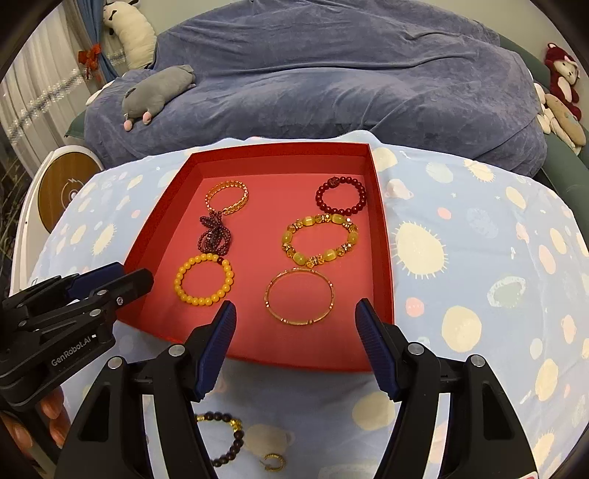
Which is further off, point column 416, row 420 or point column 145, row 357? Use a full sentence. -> Checking point column 416, row 420 against point column 145, row 357, the farther from the camera turns out to be point column 145, row 357.
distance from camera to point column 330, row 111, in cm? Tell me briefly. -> Point column 330, row 111 appears at a camera distance of 63.6cm.
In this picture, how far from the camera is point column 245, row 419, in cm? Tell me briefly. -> From the lens, point column 245, row 419 is about 14.2cm away.
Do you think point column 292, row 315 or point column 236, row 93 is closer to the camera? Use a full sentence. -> Of the two, point column 292, row 315 and point column 236, row 93, the one nearest the camera is point column 292, row 315.
